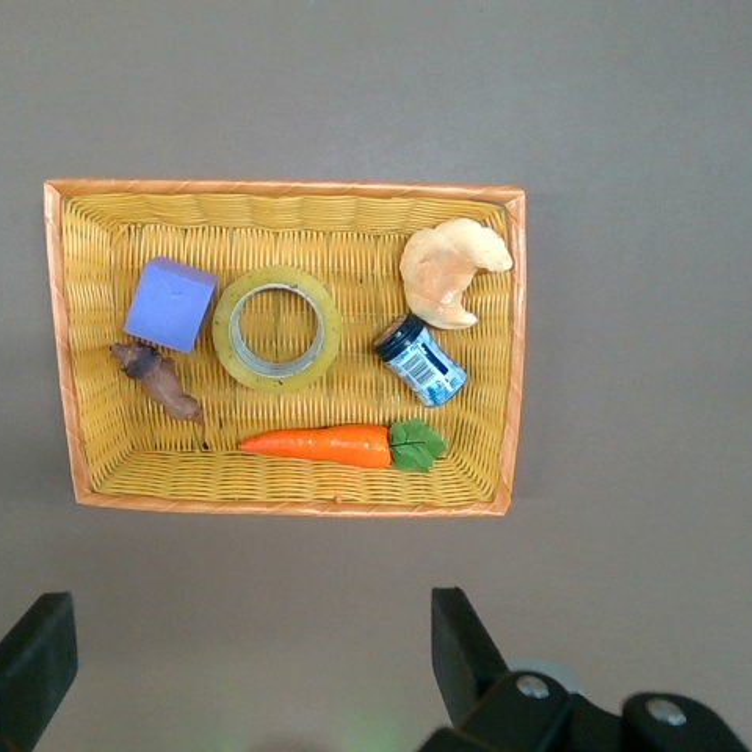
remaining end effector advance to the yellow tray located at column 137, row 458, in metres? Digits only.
0.419

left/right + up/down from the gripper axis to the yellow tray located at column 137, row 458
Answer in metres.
0.138 left and 0.066 down

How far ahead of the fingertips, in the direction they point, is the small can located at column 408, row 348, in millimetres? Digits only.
376

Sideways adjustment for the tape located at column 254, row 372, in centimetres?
2.1 left

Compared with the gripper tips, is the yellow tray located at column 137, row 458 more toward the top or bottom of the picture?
top

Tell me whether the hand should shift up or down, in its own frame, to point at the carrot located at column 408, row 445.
down

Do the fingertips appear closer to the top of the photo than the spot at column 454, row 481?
no

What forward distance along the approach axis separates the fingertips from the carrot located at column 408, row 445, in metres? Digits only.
0.390

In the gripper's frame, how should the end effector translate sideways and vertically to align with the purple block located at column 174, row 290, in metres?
0.086 left and 0.093 up

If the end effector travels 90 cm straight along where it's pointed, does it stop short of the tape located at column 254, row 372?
no

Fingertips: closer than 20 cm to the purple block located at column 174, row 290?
no

